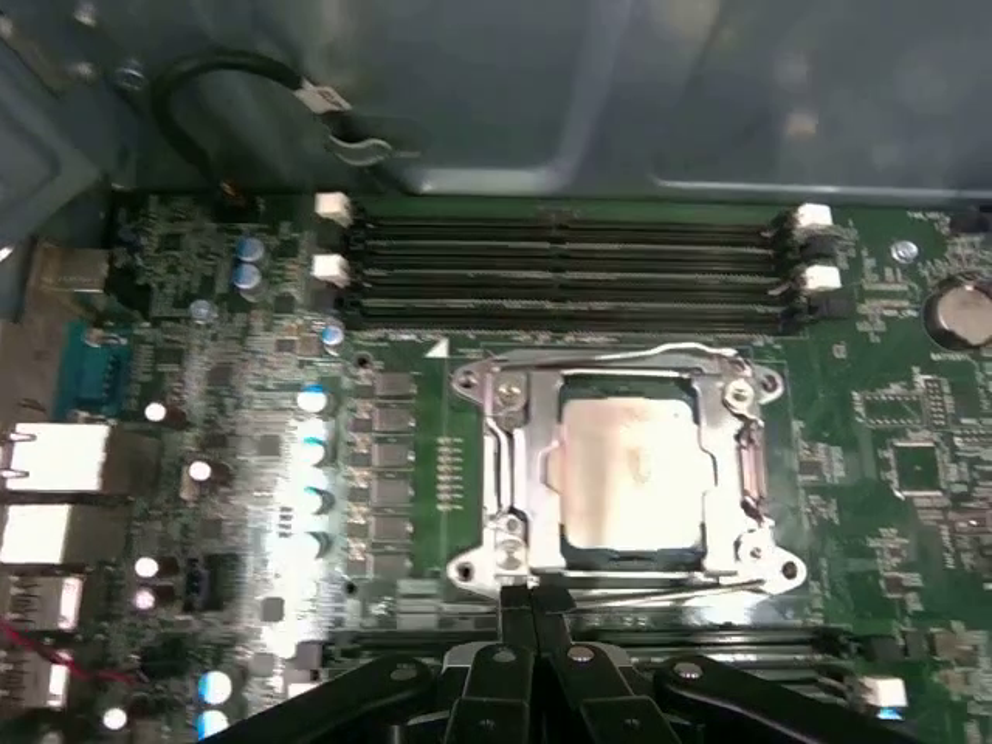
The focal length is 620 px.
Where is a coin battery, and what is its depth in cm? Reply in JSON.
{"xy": [961, 310], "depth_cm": 19.4}
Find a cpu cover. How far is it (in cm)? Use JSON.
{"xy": [521, 464], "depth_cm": 17.8}
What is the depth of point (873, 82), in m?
0.15
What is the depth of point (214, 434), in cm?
18.1
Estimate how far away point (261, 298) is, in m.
0.19
